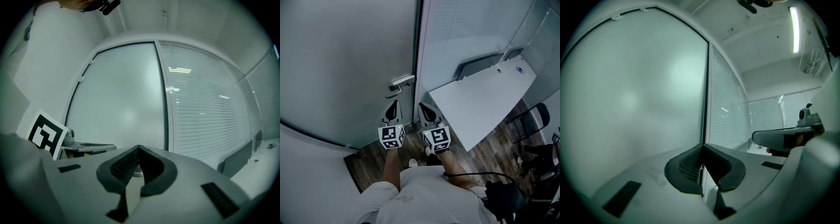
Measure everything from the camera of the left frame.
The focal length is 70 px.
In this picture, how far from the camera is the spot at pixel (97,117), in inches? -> 16.7
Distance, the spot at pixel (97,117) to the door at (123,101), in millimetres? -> 221
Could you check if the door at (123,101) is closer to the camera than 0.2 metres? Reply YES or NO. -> NO
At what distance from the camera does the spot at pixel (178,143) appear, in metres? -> 0.301
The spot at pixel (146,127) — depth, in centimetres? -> 36.9
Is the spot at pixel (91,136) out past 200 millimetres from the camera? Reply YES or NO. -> YES
